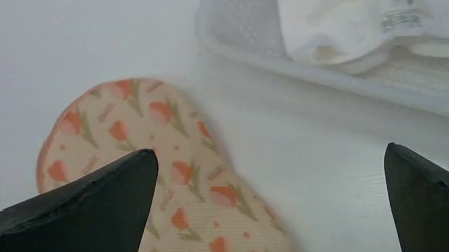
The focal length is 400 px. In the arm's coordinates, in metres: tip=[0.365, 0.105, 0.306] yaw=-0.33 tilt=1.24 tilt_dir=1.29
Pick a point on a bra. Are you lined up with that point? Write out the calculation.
Bra: at (392, 6)
Where the gripper would land if lowered vertically: (323, 220)
Offset right in the picture ~ 0.082 m
Offset up in the picture ~ 0.197 m
Picture right, in the arm's axes = (cos(yaw), sin(yaw)) = (cos(-0.33), sin(-0.33)) = (0.946, -0.324)
Picture up, in the arm's axes = (-sin(yaw), cos(yaw)) = (0.324, 0.946)
Move = offset right * picture right + offset up * picture up = 0.082 * (0.946, -0.324) + 0.197 * (0.324, 0.946) = (0.141, 0.160) m
Target = tip + move = (0.365, 0.105) + (0.141, 0.160) = (0.506, 0.265) m
Distance to move = sqrt(0.141**2 + 0.160**2) = 0.213 m
Lined up (within 0.02 m)? 0.213 >= 0.02, so no
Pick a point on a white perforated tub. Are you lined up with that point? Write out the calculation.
White perforated tub: at (232, 11)
Where the gripper would land if lowered vertically: (323, 220)
Offset right in the picture ~ -0.083 m
Offset up in the picture ~ 0.211 m
Picture right, in the arm's axes = (cos(yaw), sin(yaw)) = (cos(-0.33), sin(-0.33)) = (0.946, -0.324)
Picture up, in the arm's axes = (-sin(yaw), cos(yaw)) = (0.324, 0.946)
Move = offset right * picture right + offset up * picture up = -0.083 * (0.946, -0.324) + 0.211 * (0.324, 0.946) = (-0.010, 0.226) m
Target = tip + move = (0.365, 0.105) + (-0.010, 0.226) = (0.355, 0.331) m
Distance to move = sqrt((-0.010)**2 + 0.226**2) = 0.226 m
Lined up (within 0.02 m)? 0.226 >= 0.02, so no
